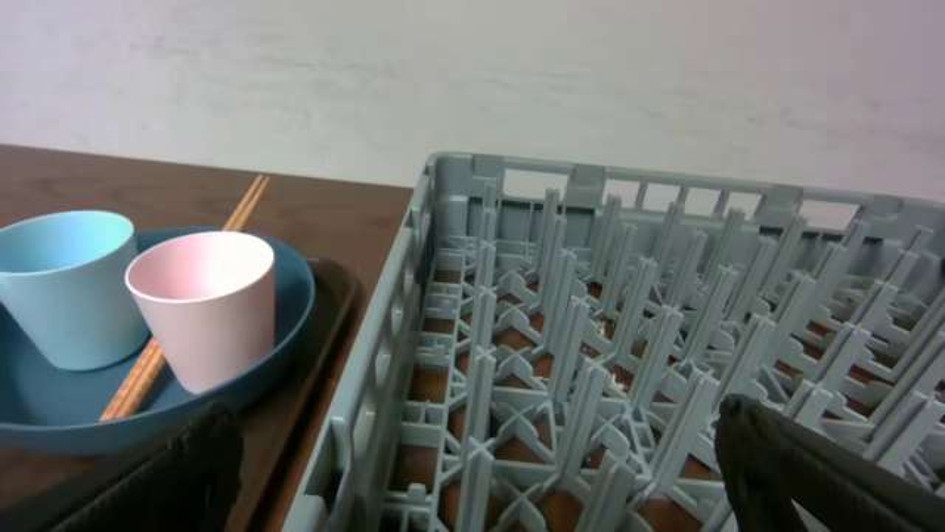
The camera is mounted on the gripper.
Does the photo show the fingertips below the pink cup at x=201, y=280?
yes

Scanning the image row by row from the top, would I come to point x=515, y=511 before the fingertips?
no

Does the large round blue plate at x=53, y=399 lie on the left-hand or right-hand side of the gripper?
left

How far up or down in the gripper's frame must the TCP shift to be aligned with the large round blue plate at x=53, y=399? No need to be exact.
down 0.12 m

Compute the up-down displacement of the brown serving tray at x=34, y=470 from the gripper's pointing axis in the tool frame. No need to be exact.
down 0.13 m

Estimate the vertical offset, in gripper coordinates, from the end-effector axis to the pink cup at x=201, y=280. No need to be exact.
down 0.06 m

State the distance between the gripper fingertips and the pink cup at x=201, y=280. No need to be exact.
0.27 m

